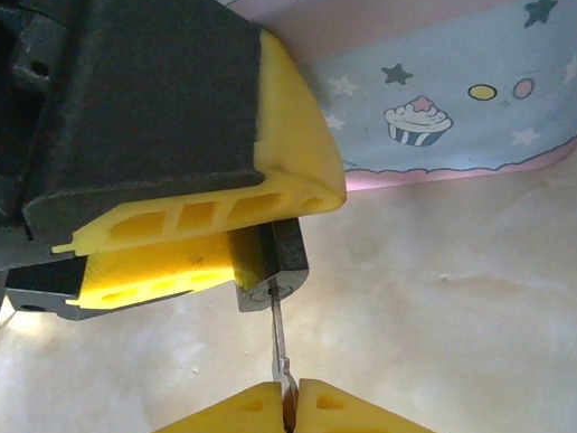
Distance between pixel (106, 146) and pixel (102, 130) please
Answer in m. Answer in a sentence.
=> The segment joining pixel (106, 146) and pixel (102, 130) has a length of 0.003 meters.
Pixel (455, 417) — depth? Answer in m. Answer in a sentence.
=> Seen from the camera, pixel (455, 417) lies at a depth of 0.105 meters.
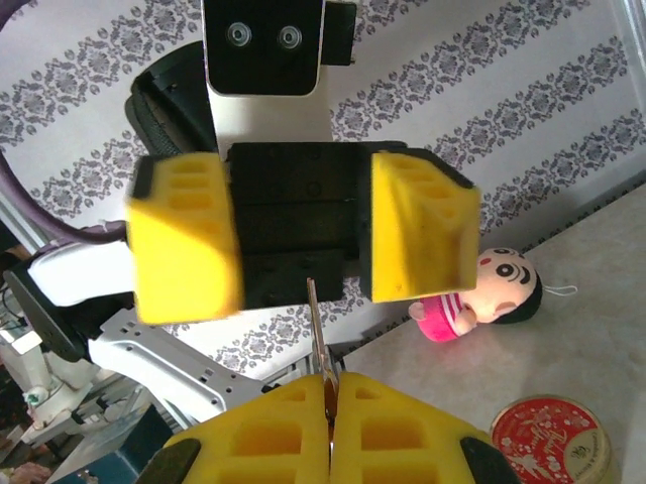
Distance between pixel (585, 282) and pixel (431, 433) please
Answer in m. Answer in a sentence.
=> The segment joining pixel (585, 282) and pixel (431, 433) has a length of 0.592 meters.
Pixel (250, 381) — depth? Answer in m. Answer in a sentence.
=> Seen from the camera, pixel (250, 381) lies at a depth of 0.429 meters.
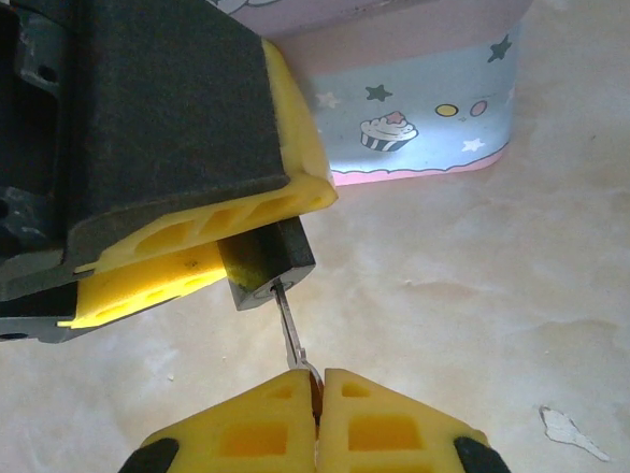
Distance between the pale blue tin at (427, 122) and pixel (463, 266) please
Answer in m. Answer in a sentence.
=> The segment joining the pale blue tin at (427, 122) and pixel (463, 266) has a length of 0.046 meters.
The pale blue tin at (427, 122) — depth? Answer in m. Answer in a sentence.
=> Seen from the camera, the pale blue tin at (427, 122) lies at a depth of 0.122 meters.
